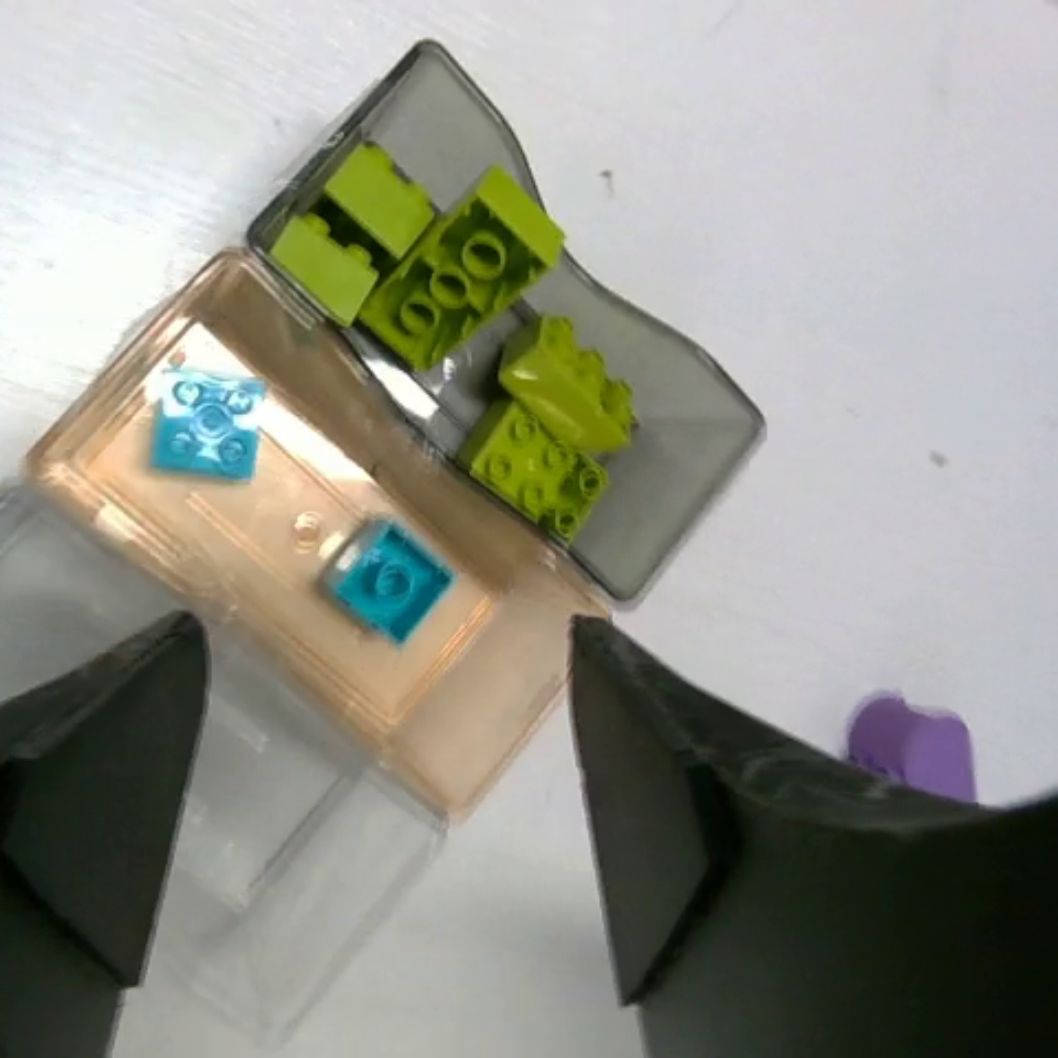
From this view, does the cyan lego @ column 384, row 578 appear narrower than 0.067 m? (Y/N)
Y.
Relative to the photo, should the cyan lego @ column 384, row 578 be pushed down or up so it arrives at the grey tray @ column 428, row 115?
Up.
